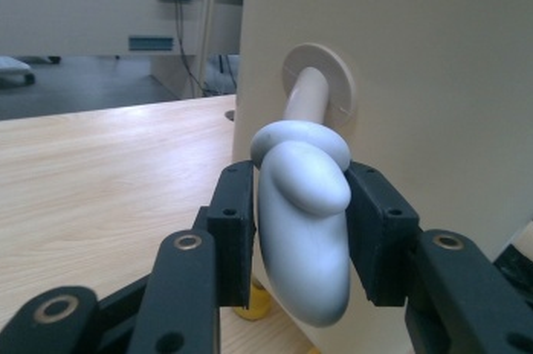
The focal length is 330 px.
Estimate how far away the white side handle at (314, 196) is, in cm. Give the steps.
Real span ≈ 2.3 cm
Edges: (258, 199), (350, 195)
Apparent span = √((350 − 258)² + (199 − 195)²) = 92 px
Distance = focal length × real span ÷ apparent span = 330 × 2.3 ÷ 92 = 8.2 cm
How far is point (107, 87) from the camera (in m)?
1.894
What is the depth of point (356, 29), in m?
0.128
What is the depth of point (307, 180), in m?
0.079
